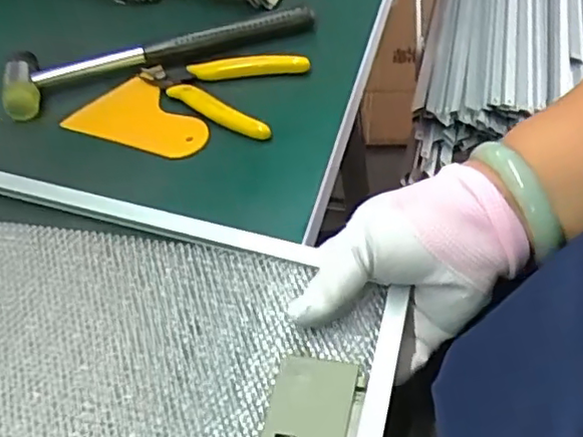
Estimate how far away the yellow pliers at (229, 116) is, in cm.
45.4
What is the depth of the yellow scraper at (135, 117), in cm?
44.8
